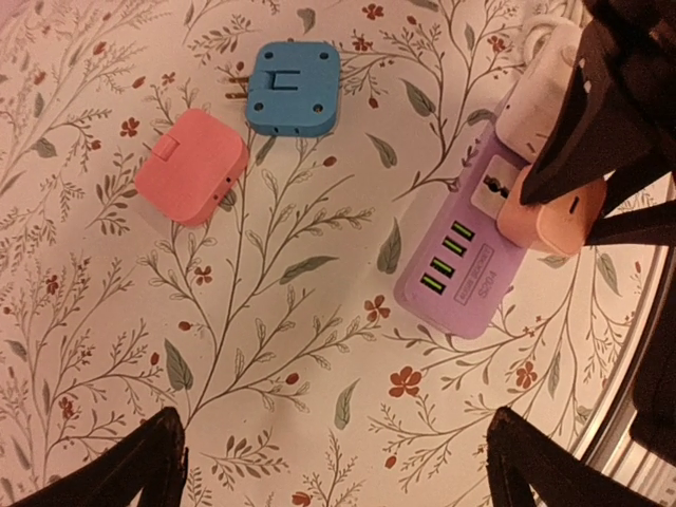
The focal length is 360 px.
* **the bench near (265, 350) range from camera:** 20 cm.
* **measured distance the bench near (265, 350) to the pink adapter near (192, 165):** 12 cm.
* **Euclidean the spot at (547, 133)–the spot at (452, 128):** 7 cm.
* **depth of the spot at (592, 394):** 19 cm.
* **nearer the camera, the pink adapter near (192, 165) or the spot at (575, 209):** The spot at (575, 209).
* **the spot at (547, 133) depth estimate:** 15 cm.
